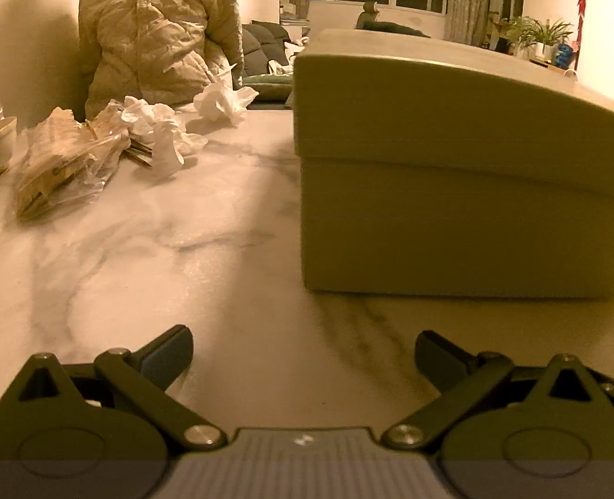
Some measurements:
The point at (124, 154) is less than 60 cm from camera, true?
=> yes
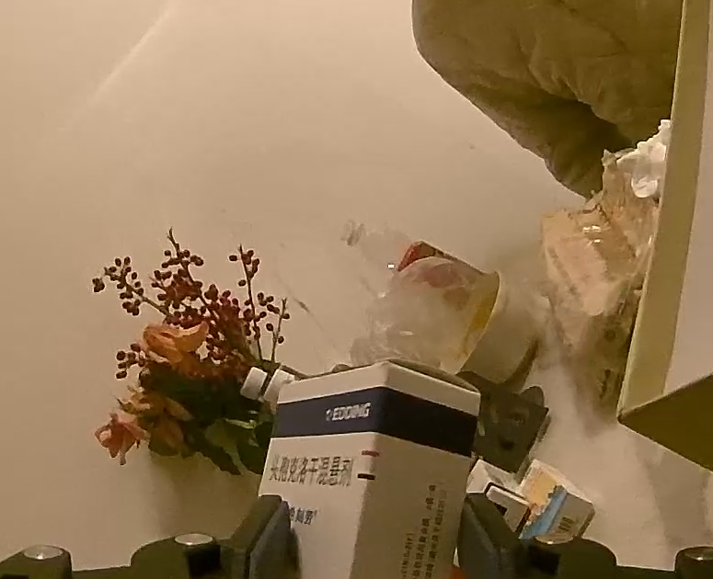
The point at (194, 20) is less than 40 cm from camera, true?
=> no
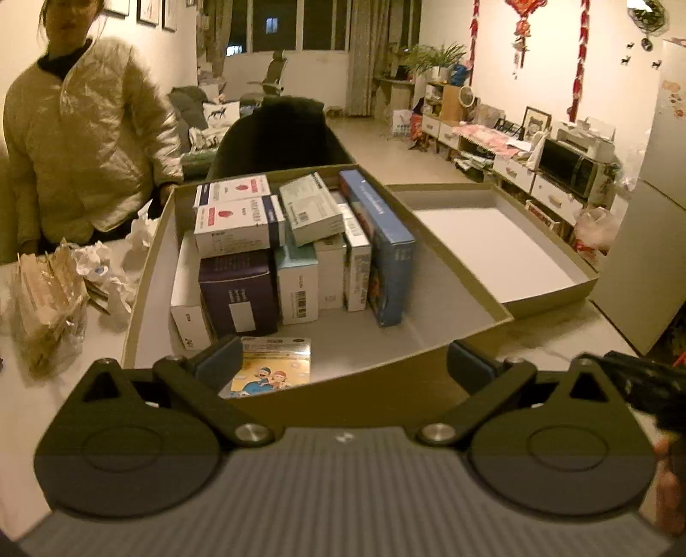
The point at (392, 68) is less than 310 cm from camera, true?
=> no
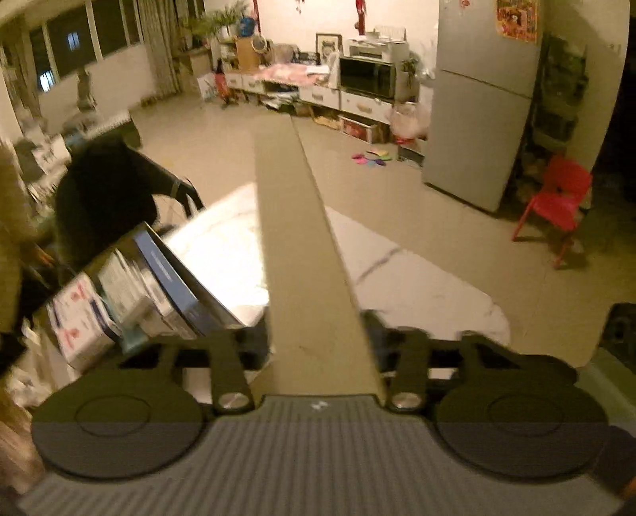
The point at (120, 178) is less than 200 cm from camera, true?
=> yes
